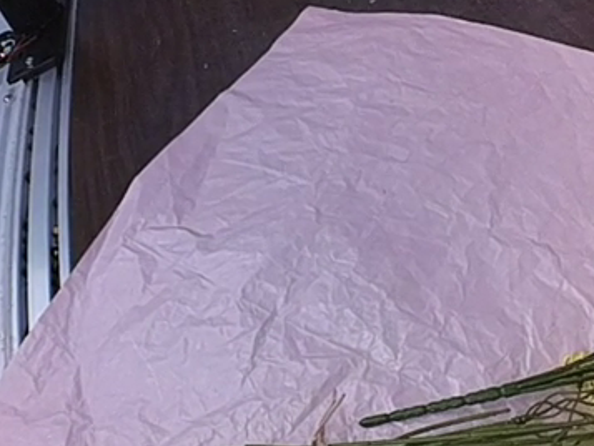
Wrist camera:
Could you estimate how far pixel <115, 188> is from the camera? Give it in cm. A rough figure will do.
about 41 cm
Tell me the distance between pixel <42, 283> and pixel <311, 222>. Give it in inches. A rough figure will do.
about 8 in
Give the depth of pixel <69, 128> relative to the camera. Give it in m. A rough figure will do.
about 0.47 m
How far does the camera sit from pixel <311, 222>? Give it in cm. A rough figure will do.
about 34 cm
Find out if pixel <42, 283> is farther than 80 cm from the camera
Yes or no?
no
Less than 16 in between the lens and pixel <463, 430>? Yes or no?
yes
